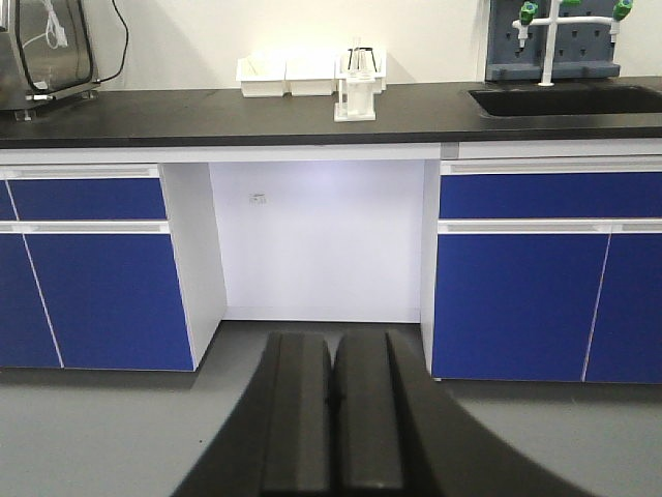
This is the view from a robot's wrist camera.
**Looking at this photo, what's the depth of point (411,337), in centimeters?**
Looks like 168.7 cm.

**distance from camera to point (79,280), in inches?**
Point (79,280) sits about 53.9 in away.

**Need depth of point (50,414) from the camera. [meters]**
That's 1.434 m.

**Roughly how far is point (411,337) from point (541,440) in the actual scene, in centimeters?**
The distance is about 51.5 cm.

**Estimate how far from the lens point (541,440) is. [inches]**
50.1 in, roughly.

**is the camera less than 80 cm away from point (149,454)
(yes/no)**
no

